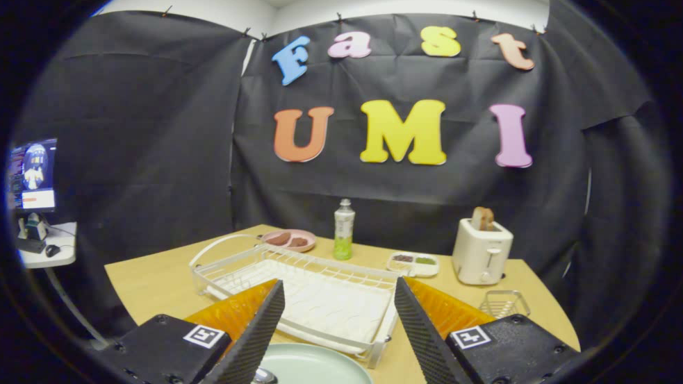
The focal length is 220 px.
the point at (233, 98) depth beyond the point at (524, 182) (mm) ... 344
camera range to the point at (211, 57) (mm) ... 830
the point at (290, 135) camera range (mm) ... 1031
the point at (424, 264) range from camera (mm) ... 619
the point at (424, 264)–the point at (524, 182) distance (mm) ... 589
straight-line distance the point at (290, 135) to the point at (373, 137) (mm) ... 403
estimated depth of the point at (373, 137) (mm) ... 907
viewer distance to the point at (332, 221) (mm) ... 974
